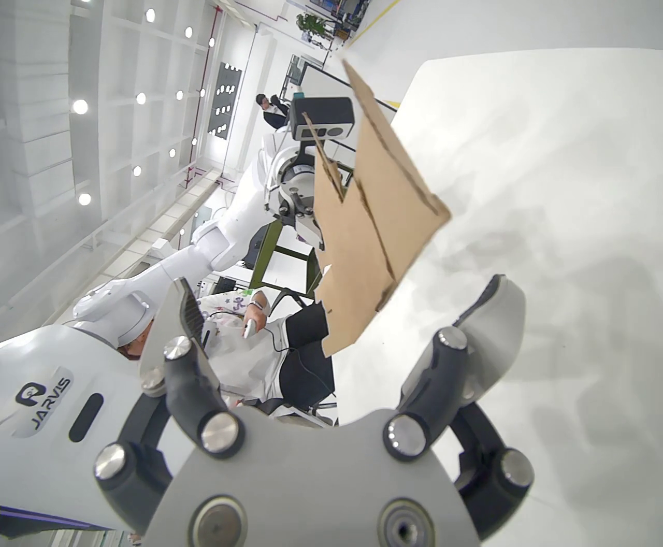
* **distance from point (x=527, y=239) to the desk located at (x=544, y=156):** 8.1 cm
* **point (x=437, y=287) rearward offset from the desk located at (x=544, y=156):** 9.3 cm
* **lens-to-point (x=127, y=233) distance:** 523.7 cm
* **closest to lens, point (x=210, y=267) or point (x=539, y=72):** point (x=539, y=72)
